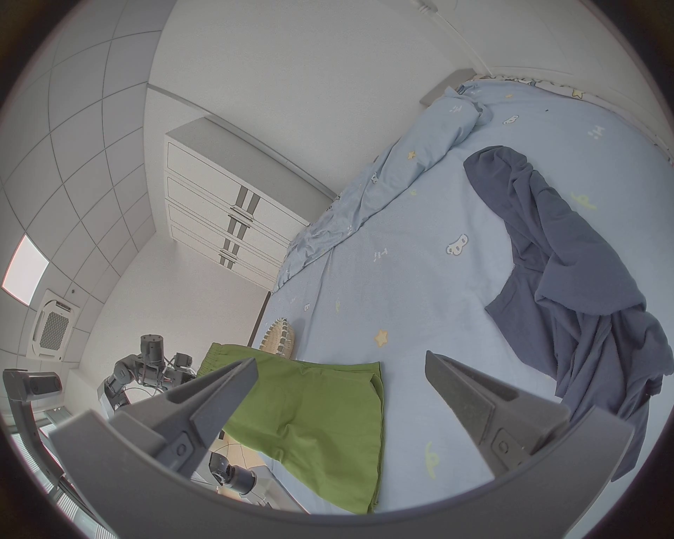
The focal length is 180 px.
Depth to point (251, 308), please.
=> 3.30 meters
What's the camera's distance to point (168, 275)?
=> 2.69 meters
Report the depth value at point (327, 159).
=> 1.51 meters
